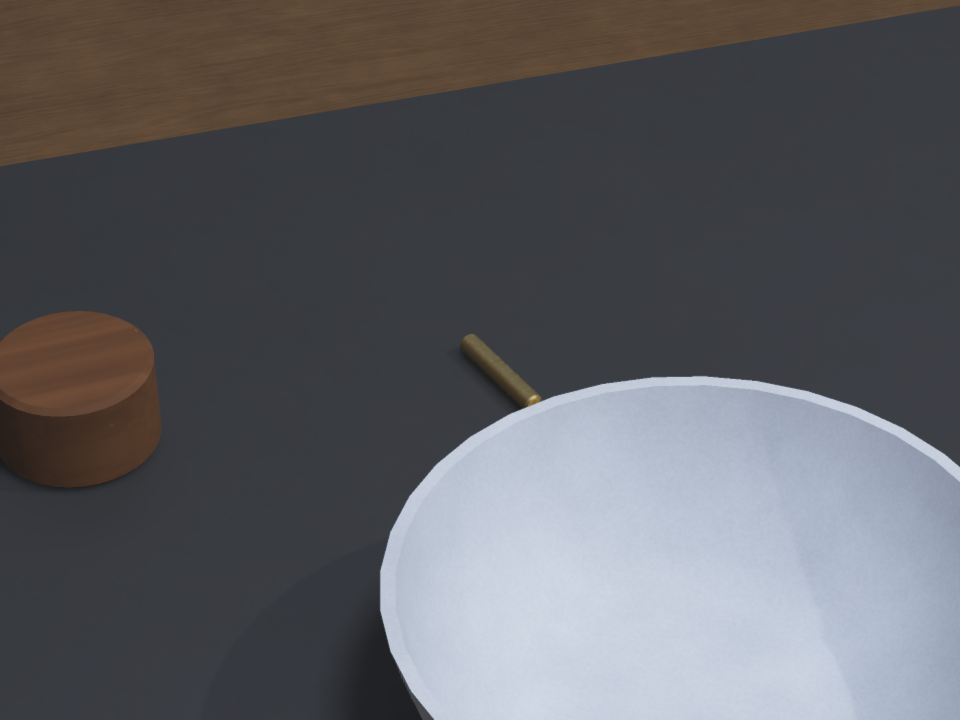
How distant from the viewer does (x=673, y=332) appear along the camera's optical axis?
0.615 metres

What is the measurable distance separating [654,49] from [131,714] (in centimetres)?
174.9

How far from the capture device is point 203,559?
55.0cm

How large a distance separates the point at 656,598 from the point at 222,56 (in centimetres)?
172.1

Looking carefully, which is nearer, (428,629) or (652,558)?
(428,629)

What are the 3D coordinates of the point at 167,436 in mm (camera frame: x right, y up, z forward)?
(-75, -18, 583)

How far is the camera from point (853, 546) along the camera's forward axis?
527mm

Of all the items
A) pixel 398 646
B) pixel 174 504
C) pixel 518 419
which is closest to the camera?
pixel 398 646

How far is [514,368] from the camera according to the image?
0.603m

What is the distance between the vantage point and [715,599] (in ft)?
1.749

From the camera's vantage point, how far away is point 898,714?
1.643 ft

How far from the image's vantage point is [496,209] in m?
0.657

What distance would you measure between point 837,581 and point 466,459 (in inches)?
3.36

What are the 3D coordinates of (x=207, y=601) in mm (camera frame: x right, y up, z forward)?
(-60, -53, 539)

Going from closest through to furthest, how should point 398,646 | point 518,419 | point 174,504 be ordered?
1. point 398,646
2. point 518,419
3. point 174,504

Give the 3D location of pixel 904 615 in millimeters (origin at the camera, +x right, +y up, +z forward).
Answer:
(90, -54, 515)

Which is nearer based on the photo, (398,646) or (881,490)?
(398,646)

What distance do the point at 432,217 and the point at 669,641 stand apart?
17.2cm

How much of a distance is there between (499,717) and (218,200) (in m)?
0.212

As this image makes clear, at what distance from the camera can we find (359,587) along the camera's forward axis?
1.780 feet

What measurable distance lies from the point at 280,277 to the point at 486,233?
0.057 meters

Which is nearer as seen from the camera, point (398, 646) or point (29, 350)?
point (398, 646)

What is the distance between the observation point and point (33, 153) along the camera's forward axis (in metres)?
2.079
